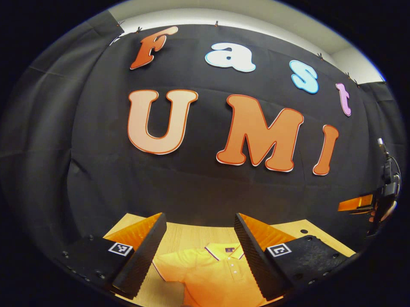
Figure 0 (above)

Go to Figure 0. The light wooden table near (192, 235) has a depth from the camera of 542 millimetres.
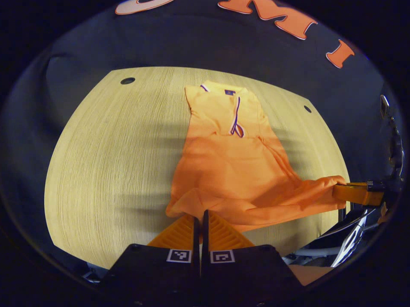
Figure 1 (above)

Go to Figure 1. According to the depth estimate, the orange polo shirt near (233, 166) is 290 millimetres from the camera.
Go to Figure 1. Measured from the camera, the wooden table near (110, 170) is 237 millimetres away.
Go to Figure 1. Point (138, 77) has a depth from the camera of 425 millimetres.
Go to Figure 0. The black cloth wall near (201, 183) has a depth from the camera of 589 millimetres.
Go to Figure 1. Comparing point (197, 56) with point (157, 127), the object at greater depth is point (197, 56).
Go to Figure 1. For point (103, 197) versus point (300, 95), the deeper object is point (300, 95).
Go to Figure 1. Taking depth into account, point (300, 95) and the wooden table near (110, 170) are 1002 millimetres apart.
